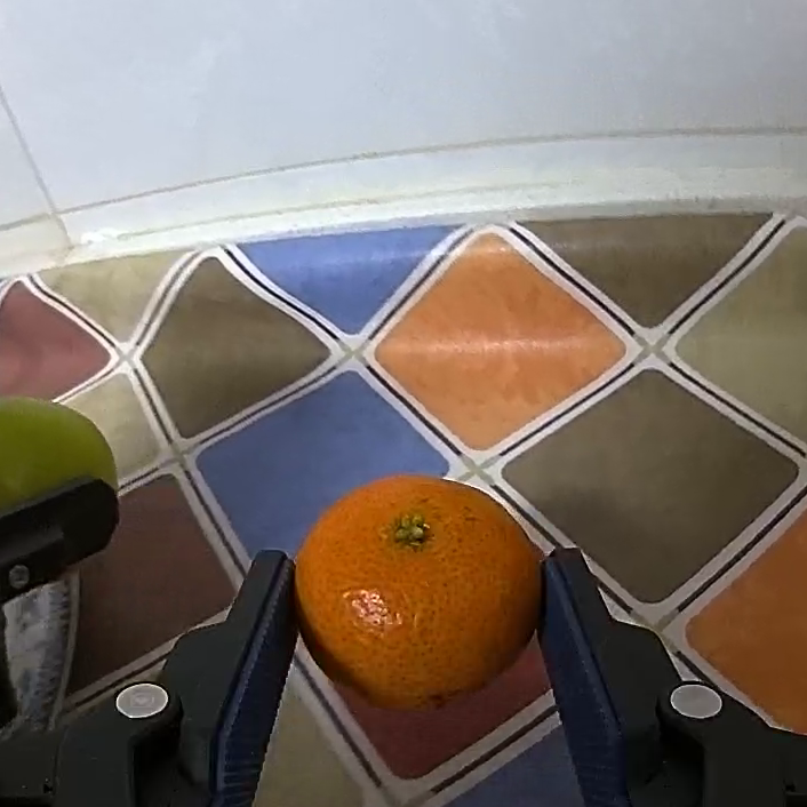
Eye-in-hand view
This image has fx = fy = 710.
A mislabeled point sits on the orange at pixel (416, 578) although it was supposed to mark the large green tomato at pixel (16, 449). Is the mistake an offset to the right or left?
right

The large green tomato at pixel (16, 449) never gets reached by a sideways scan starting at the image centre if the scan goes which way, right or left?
right

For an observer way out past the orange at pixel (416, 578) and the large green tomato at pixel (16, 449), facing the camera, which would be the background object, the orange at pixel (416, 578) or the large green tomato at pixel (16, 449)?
the orange

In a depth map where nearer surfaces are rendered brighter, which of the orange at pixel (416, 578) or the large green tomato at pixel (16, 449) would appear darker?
the large green tomato

